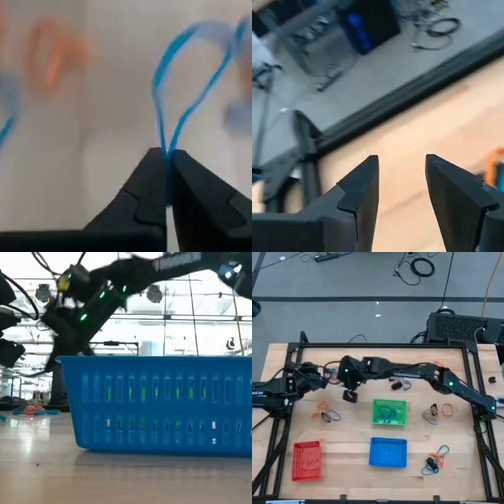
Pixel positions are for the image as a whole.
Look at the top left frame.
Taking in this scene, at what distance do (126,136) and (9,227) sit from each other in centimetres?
8.8

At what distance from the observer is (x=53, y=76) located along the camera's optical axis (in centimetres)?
22.3

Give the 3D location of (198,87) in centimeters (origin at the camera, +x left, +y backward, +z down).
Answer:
(-5.0, -21.5, -2.6)

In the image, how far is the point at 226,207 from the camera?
68 mm

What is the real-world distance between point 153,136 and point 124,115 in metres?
0.024

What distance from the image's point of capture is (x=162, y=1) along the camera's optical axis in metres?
0.235

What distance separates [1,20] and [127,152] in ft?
0.450

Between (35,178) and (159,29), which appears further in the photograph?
(159,29)

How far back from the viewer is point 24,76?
0.224m

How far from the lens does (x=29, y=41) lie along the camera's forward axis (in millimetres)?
232

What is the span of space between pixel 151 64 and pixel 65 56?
2.40 inches

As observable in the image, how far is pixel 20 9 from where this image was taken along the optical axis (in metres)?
0.240

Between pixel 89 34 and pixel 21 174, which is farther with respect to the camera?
pixel 89 34

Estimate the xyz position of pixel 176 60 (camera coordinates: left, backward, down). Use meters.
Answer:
(-0.035, -0.221, -0.046)

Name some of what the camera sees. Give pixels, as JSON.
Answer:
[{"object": "blue rubber band", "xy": [190, 68]}]

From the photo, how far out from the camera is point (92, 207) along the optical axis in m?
0.198

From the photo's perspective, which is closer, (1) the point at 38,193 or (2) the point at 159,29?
(1) the point at 38,193

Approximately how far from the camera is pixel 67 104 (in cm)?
21.7
